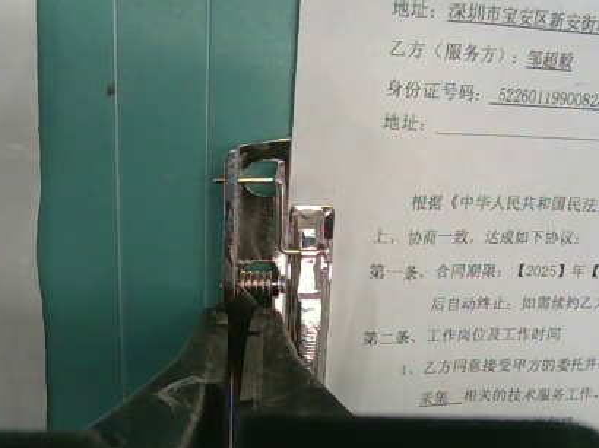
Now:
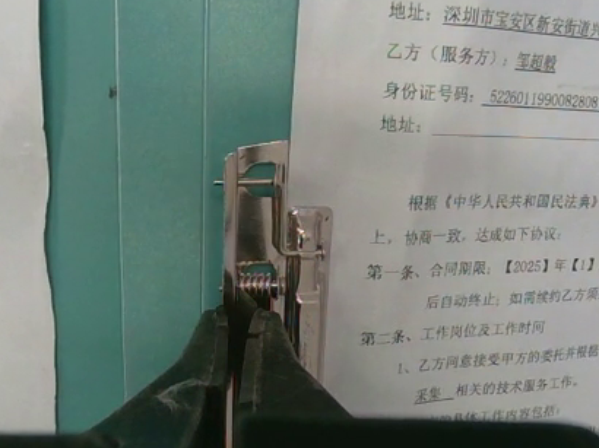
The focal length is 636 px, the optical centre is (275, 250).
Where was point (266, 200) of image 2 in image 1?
moved
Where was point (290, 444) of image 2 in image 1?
on the gripper
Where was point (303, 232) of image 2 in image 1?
moved
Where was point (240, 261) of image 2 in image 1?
moved
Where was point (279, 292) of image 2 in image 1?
moved
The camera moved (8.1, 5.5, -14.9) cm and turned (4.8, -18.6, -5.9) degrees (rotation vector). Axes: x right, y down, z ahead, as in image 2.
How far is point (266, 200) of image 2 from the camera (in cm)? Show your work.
In image 1: it moved, so can't triangulate
Depth: about 15.2 cm
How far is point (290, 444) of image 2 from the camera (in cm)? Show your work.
In image 1: it moves with the camera, so can't triangulate
Depth: about 3.3 cm
